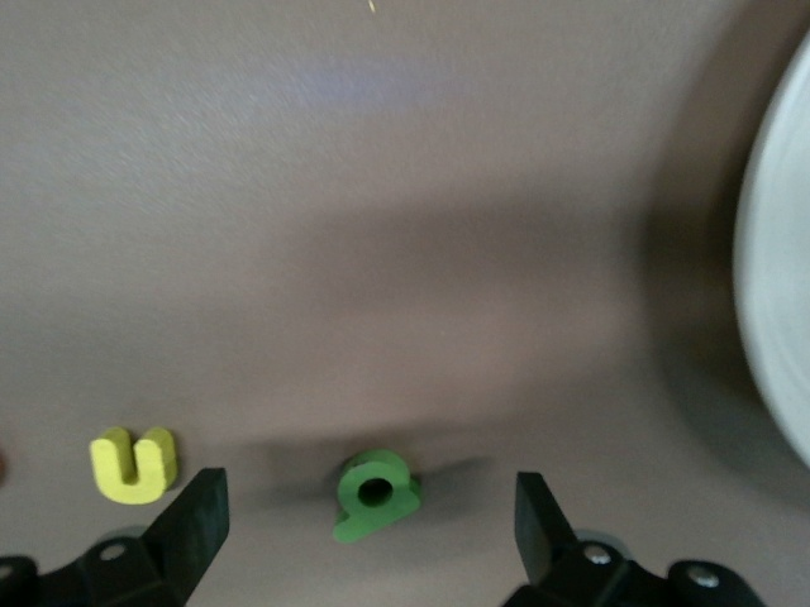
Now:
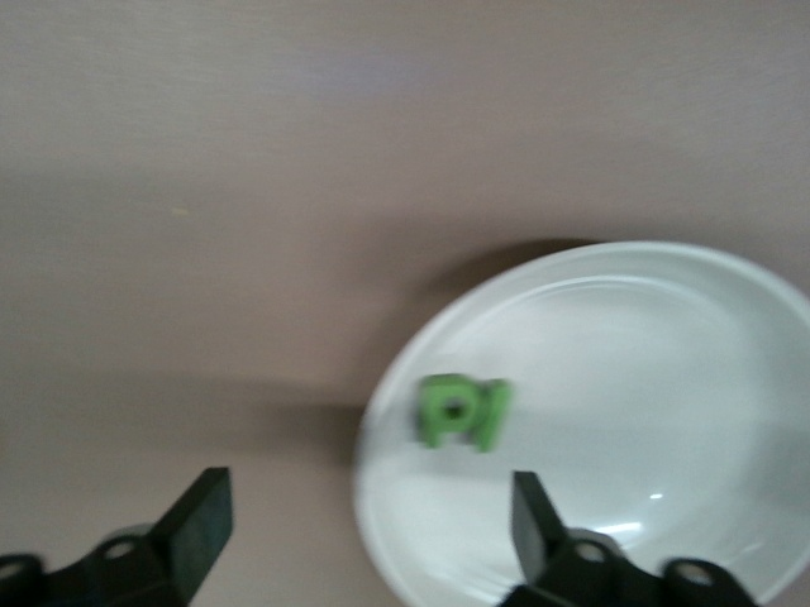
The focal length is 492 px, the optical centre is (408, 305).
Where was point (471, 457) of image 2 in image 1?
out of view
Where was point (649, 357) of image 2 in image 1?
out of view
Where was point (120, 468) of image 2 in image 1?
[360, 427]
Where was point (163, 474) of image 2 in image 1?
[419, 420]
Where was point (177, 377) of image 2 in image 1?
[415, 267]
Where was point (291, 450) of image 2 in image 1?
[591, 333]
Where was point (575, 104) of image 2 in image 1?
out of view
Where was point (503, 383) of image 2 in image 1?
out of view
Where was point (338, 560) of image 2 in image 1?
[681, 486]
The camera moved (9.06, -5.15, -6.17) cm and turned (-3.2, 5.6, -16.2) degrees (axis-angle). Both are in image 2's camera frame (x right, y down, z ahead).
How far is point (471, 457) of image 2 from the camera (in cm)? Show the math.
Same point in image 1: out of view, so can't triangulate
Estimated depth: about 21.4 cm
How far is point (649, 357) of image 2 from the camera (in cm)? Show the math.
Same point in image 1: out of view, so can't triangulate
Estimated depth: about 20.2 cm
